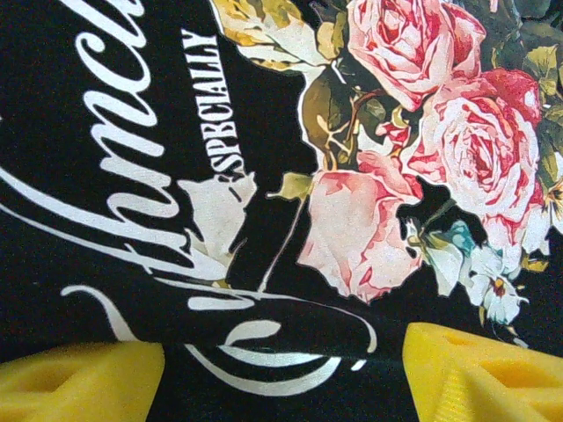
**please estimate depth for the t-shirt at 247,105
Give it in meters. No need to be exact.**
0.11 meters.

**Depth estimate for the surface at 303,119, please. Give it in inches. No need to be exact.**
5 inches.

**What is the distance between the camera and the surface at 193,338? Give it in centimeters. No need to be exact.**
9 centimeters.

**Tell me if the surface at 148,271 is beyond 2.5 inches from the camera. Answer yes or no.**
Yes.

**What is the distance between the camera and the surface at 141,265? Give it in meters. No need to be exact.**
0.09 meters.

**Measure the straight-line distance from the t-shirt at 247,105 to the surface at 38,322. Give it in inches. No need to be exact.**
3 inches.

